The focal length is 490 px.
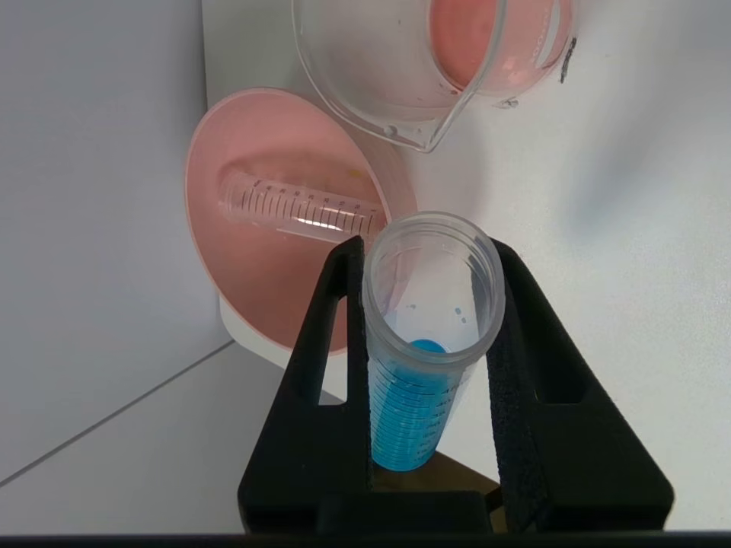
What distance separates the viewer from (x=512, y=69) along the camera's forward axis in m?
0.225

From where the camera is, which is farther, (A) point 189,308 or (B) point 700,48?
(A) point 189,308

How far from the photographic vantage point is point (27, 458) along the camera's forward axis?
341 millimetres

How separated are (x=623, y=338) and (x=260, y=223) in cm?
21.9

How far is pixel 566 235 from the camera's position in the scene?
0.858ft

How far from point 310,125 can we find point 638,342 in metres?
0.220

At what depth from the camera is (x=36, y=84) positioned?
0.272 meters

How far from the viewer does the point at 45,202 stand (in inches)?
11.66

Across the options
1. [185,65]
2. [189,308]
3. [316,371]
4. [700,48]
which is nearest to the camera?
[316,371]

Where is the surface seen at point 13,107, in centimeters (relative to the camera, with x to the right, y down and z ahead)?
(-18.9, -8.9, 26.7)

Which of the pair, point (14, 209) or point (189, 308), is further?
point (189, 308)

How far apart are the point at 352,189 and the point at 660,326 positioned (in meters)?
0.193

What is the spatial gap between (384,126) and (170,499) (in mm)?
460

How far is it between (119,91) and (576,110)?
0.272m

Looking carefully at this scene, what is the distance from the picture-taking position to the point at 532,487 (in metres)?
0.071

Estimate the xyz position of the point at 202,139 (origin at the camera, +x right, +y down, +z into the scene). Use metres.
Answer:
(-0.092, -0.077, 0.281)

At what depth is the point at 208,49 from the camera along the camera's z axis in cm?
35.0

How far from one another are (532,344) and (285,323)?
239mm

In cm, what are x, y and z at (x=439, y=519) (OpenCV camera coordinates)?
(0.9, 3.0, 6.0)

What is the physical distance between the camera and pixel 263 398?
575 mm

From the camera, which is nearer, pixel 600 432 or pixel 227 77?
pixel 600 432

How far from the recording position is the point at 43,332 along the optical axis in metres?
0.321

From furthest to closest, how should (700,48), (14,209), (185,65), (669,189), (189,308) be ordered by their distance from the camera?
(189,308) → (185,65) → (14,209) → (669,189) → (700,48)
